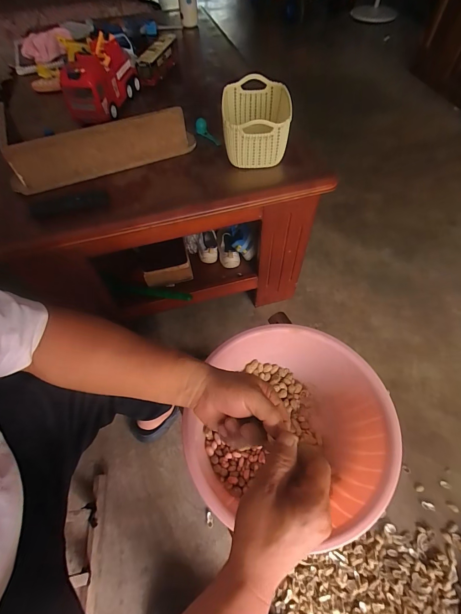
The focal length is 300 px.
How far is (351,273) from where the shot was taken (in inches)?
41.10

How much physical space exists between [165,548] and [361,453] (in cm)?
50.5

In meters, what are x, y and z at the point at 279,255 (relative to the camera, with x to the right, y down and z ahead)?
(0.131, -0.137, 0.793)

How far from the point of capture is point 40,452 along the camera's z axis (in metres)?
0.417

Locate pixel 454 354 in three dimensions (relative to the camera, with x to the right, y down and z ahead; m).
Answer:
(0.669, 0.141, 0.887)

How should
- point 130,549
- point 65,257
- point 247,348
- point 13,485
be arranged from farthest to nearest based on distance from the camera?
point 130,549 > point 65,257 > point 247,348 > point 13,485

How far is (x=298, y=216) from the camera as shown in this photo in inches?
27.45

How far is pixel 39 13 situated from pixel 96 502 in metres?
2.091

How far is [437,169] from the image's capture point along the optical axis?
4.199ft

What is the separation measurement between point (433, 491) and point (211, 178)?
2.918 ft

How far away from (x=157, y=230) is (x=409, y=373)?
0.802 m

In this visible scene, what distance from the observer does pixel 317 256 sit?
108.1 cm

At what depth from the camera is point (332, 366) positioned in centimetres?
50.0

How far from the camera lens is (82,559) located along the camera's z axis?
64.9 centimetres

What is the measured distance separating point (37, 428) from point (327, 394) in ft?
1.519

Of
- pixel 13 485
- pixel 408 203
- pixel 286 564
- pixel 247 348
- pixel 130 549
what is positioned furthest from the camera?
pixel 408 203

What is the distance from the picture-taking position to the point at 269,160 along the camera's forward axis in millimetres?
631

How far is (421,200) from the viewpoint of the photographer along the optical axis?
121.0 centimetres

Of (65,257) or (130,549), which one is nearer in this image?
(65,257)

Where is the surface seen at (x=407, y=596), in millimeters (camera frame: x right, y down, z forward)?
(356, 582, 596)

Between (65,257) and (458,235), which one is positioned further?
(458,235)

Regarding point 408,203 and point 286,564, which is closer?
point 286,564

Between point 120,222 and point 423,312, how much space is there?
0.933m
